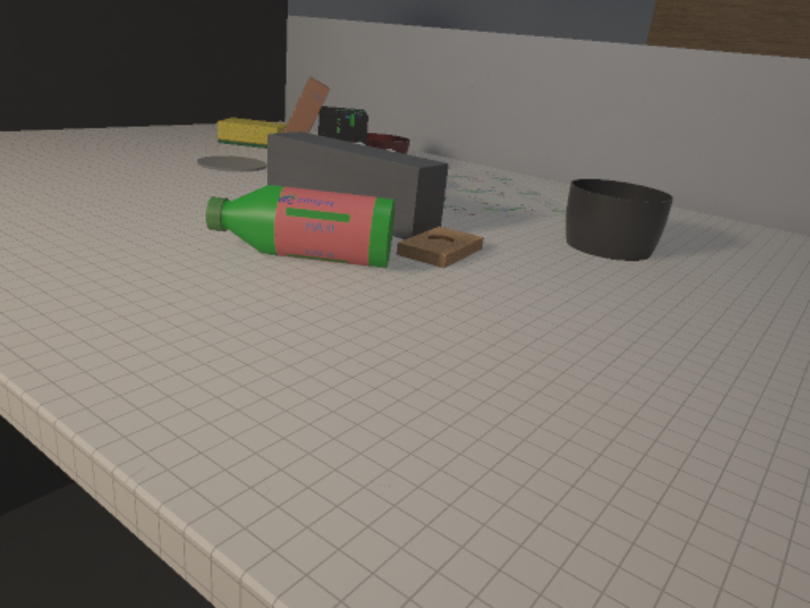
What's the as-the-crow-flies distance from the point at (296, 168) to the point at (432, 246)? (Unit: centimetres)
21.5 cm.
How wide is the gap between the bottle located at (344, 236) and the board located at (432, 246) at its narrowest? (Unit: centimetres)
1.2 cm.
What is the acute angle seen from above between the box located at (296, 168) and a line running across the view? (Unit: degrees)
36 degrees.
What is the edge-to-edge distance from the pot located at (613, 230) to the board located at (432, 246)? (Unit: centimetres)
10.6 cm.
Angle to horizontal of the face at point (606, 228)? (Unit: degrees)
84 degrees.
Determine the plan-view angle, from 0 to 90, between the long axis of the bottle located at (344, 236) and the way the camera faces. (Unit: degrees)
88 degrees.
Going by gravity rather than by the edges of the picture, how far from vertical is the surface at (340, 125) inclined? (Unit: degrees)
0 degrees.
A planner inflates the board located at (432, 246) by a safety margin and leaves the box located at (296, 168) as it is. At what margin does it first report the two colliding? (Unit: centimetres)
0.8 cm.
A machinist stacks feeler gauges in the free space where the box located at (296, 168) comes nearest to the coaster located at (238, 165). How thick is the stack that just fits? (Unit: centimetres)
13.1 cm.
